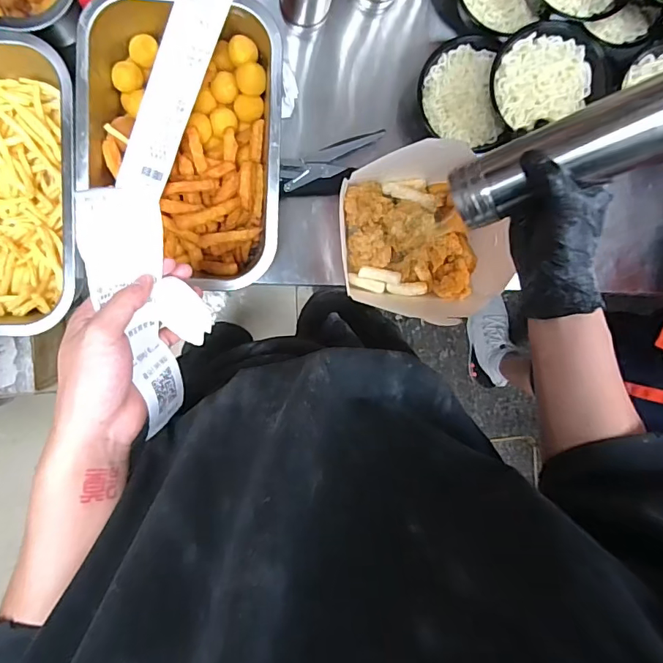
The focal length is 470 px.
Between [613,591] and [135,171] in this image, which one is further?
[135,171]

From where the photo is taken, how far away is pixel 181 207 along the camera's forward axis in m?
0.517

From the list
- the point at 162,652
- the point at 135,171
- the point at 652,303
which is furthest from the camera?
the point at 652,303

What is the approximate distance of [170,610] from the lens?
229mm

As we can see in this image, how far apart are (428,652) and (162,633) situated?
11.9cm

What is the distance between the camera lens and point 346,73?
2.406 feet

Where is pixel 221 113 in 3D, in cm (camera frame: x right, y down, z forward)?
(-13.3, -26.3, 53.6)

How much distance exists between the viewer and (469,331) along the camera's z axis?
1501 millimetres

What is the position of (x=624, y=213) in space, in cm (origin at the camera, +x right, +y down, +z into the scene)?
(39.7, -16.6, 67.4)

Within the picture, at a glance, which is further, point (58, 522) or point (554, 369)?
point (554, 369)

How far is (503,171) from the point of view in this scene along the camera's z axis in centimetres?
41.8

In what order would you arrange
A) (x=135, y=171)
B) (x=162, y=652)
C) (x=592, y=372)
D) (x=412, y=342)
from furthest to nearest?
1. (x=412, y=342)
2. (x=135, y=171)
3. (x=592, y=372)
4. (x=162, y=652)

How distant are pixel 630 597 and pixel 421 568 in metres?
0.089

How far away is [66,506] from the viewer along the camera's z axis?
0.305 metres

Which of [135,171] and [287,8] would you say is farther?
[287,8]

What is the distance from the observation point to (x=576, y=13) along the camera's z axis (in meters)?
0.559

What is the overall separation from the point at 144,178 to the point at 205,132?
0.098 m

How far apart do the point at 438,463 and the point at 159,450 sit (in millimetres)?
217

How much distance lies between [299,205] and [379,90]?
381mm

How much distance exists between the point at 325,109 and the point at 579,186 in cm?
48.1

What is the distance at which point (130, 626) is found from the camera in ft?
0.738

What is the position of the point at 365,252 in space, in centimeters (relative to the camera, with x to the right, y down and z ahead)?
(3.9, -10.2, 58.9)

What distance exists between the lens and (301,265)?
0.621 m
